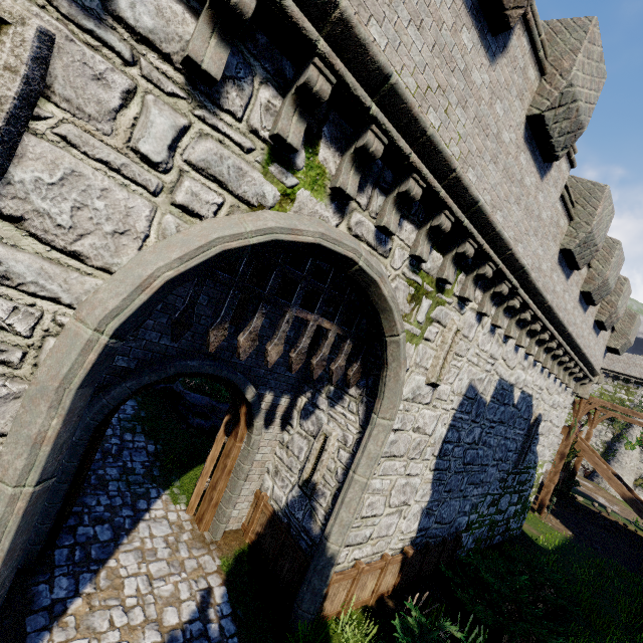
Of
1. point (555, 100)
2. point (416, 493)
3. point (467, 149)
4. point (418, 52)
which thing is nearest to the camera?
point (418, 52)

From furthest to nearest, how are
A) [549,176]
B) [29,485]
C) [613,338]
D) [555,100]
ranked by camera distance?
[613,338]
[549,176]
[555,100]
[29,485]

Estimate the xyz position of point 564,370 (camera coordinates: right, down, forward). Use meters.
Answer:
(10.03, 2.01, 13.29)

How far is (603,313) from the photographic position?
39.9 ft

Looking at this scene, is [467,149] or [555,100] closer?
[467,149]

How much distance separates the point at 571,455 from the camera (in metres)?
19.2

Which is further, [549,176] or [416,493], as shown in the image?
[416,493]

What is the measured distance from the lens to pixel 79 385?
2.89 m

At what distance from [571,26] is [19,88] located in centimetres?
828

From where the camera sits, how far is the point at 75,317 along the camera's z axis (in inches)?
112

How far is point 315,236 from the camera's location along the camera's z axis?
4.03 m

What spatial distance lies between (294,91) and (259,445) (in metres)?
7.09

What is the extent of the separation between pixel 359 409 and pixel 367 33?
5.89 m

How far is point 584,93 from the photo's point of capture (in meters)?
5.88

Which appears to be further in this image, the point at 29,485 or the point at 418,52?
the point at 418,52

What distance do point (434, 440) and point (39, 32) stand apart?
28.8 ft

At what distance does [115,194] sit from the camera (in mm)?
2902

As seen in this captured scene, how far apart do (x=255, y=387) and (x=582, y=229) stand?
9034 mm

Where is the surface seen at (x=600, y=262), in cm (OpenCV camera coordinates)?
(885, -187, 1020)

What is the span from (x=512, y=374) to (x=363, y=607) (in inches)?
292

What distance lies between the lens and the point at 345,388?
23.2 ft

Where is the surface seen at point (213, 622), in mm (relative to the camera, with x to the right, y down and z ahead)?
(-1869, 5206, 5562)

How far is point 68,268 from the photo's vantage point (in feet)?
9.28
